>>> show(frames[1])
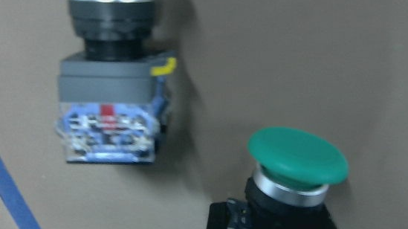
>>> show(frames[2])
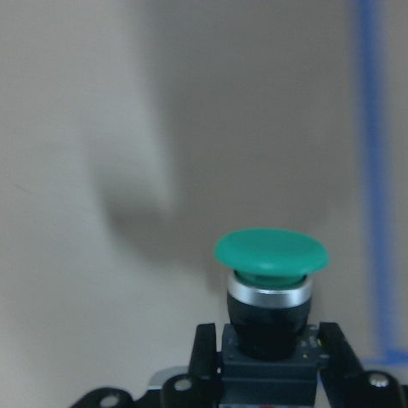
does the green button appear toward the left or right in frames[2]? Right.
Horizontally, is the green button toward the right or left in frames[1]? Right.
